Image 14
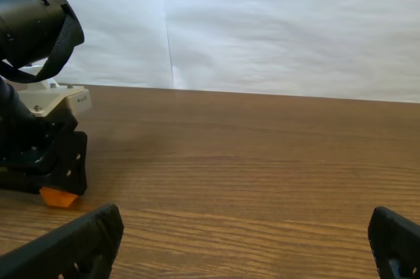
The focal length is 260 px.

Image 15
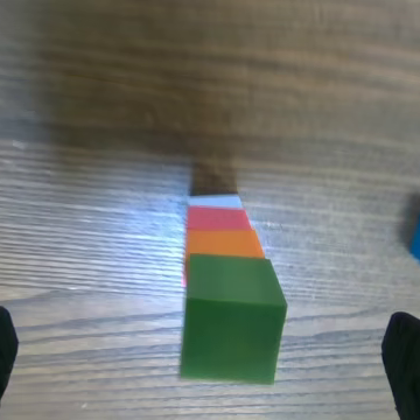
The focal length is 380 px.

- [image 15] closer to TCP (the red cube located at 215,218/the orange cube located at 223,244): The orange cube
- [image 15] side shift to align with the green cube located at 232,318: Right by 0.9 cm
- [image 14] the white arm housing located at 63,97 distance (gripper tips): 28.1 cm
